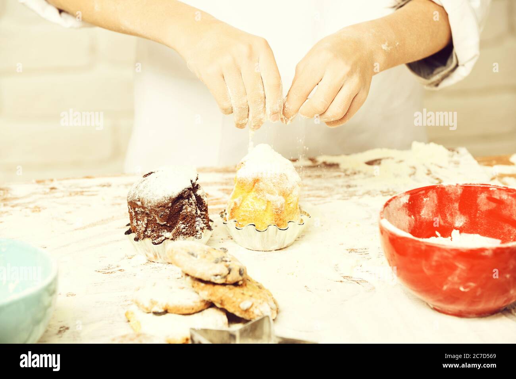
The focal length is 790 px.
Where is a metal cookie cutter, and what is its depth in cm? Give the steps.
Pixel: (242, 334)
Edges: (190, 335), (314, 342)
Size in pixels = sqrt((314 - 190)**2 + (342 - 335)**2) = 124 px
Real size ~ 8.3 cm
Depth = focal length * real size / size in pixels = 790 * 8.3 / 124 = 52.9 cm
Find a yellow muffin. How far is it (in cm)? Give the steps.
Pixel: (265, 190)
Edges: (260, 229), (269, 146)
Size in pixels = sqrt((269 - 260)**2 + (229 - 146)**2) = 83 px
Real size ~ 7.4 cm
Depth = focal length * real size / size in pixels = 790 * 7.4 / 83 = 70.4 cm
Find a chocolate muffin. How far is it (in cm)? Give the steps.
Pixel: (168, 206)
Edges: (129, 211), (205, 200)
Size in pixels = sqrt((205 - 129)**2 + (211 - 200)**2) = 77 px
Real size ~ 6.5 cm
Depth = focal length * real size / size in pixels = 790 * 6.5 / 77 = 66.7 cm
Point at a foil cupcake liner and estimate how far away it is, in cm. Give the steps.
Pixel: (162, 247)
Edges: (137, 250), (211, 236)
Size in pixels = sqrt((211 - 137)**2 + (250 - 236)**2) = 75 px
Real size ~ 6.3 cm
Depth = focal length * real size / size in pixels = 790 * 6.3 / 75 = 66.4 cm
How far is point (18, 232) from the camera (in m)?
0.726
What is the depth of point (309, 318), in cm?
57.3
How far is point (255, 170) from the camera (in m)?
0.687
